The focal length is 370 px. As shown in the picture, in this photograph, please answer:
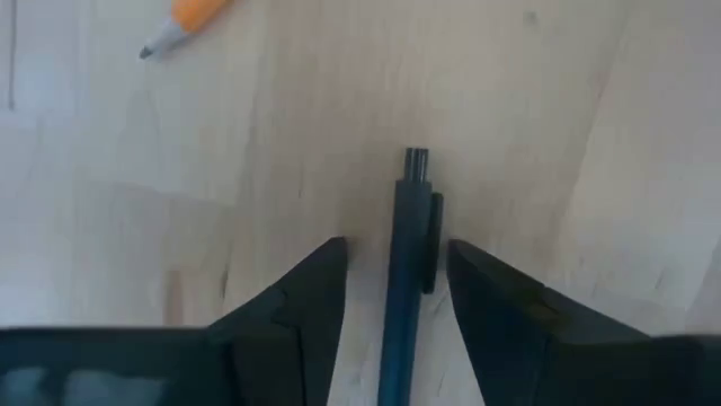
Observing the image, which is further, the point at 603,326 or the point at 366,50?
the point at 366,50

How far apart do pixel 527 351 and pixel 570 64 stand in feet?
0.237

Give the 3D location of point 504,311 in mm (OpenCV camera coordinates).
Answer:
(28, 22, 73)

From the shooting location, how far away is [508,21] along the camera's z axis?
91mm

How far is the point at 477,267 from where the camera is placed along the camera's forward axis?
3.35 inches

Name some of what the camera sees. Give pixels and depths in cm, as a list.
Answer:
- dark pen (407, 248): 9.5 cm

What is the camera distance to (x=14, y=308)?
0.106 metres

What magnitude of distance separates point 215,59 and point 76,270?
2.86 inches

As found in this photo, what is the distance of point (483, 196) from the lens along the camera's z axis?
0.100 metres

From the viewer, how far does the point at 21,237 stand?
0.334ft

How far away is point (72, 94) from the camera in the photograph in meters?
0.095

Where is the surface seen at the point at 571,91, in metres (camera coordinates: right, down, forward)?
(0.055, -0.029, 0.094)

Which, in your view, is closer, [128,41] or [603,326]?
[603,326]

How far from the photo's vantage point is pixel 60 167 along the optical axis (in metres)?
0.098

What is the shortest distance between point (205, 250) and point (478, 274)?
7.4cm

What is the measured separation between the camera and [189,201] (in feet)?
0.328

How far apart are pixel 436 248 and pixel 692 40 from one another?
0.084 m
